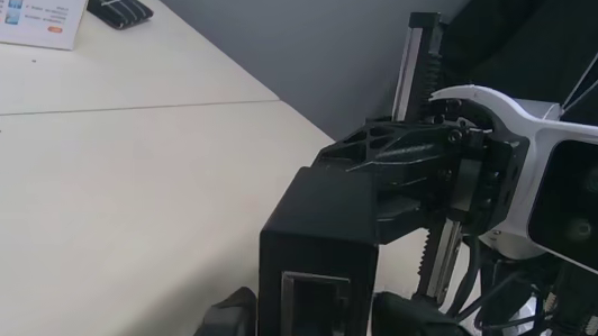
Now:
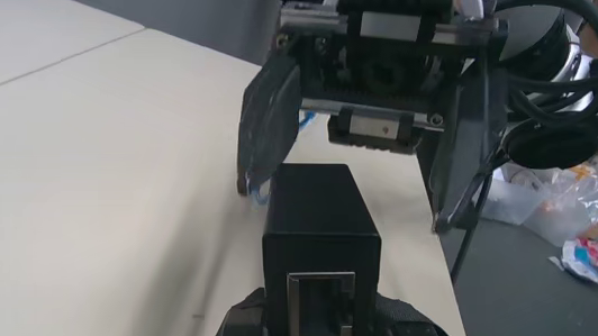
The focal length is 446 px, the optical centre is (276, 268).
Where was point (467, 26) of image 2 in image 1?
moved
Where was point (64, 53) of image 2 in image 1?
[214, 98]
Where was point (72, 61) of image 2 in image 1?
[219, 107]
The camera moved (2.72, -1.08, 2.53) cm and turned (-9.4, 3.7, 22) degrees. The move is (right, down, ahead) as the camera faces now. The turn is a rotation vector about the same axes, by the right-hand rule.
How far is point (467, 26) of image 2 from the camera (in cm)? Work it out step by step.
Match in image 1: it moved, so can't triangulate
Depth: about 14.5 cm
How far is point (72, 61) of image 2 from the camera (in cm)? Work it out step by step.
Match in image 1: (219, 107)
Lens distortion: small
With the camera's turn undone = (219, 107) rotated by (9.4, -3.7, -22) degrees = (109, 60)
Shift in x = 109 - 72 = 37 px
Pixels from centre = 109 - 276 = -167 px
Depth = (focal length * move right - pixels from centre * move ahead) / shift = (446 * 2.72 - (-167) * 2.53) / 37 = (1213.12 - (-422.51)) / 37 = 1635.63 / 37 = 44.2 cm
